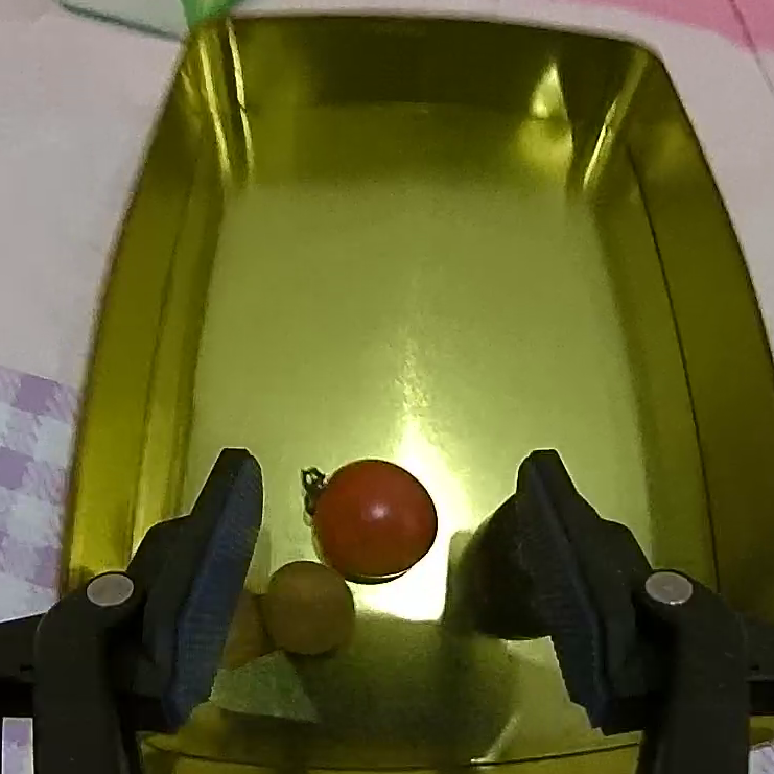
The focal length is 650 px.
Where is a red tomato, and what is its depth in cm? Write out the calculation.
Position in the image: (375, 518)
Edges: (312, 532), (435, 510)
Span in pixels = sqrt((435 - 312)^2 + (532 - 510)^2) = 125 px
Actual span: about 3.2 cm
Depth = focal length * actual span / span in pixels = 650 * 3.2 / 125 = 16.6 cm
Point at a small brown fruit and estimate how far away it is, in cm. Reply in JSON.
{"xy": [307, 607], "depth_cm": 14.6}
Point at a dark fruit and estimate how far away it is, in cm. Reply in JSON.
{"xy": [490, 579], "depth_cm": 17.0}
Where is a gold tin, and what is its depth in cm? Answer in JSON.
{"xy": [751, 344], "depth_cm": 16.1}
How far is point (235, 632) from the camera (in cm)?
14.2
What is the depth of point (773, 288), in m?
0.226
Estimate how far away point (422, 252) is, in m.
0.222
